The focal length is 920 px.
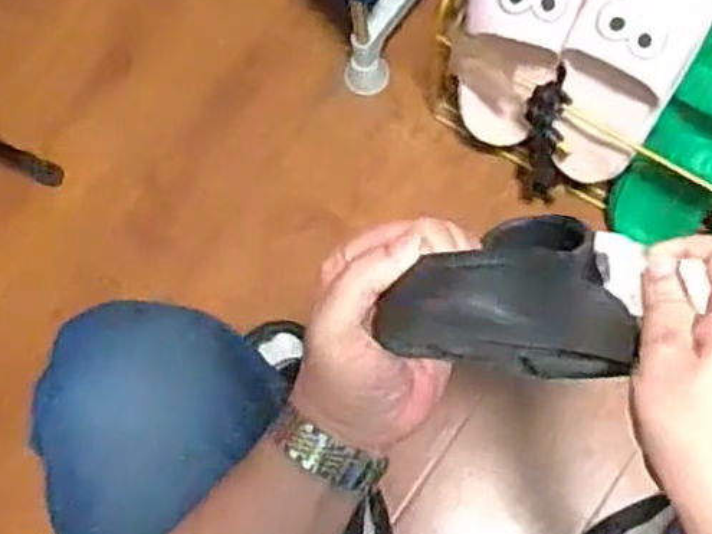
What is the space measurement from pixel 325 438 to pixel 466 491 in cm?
52.9

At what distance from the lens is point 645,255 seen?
0.473 m

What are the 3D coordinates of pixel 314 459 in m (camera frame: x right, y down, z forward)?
(-0.019, 0.095, 0.449)

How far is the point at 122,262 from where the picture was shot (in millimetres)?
1006

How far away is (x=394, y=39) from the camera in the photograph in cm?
106.6

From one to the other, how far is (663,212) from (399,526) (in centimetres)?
41.5

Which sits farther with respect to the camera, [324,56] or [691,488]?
[324,56]

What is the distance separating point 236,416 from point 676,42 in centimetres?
53.4

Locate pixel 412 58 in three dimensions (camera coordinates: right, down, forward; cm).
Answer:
(6.7, -23.4, 105.4)

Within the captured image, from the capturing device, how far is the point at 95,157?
1.046 meters

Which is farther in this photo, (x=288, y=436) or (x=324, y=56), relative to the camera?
(x=324, y=56)

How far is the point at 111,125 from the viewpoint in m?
1.054

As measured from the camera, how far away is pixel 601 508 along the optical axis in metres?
0.909

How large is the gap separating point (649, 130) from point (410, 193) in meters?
0.263

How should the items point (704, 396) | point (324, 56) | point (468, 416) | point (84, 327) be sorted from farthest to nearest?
point (324, 56) → point (468, 416) → point (84, 327) → point (704, 396)

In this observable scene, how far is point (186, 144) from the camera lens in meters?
1.049

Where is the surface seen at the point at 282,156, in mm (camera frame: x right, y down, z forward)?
(-78, -121, 1040)

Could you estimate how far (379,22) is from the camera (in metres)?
1.009

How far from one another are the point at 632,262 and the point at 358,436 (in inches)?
6.57

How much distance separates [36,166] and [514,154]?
525mm

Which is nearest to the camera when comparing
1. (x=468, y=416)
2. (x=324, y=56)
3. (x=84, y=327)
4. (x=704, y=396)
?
(x=704, y=396)

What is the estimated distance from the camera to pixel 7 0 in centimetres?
107.8
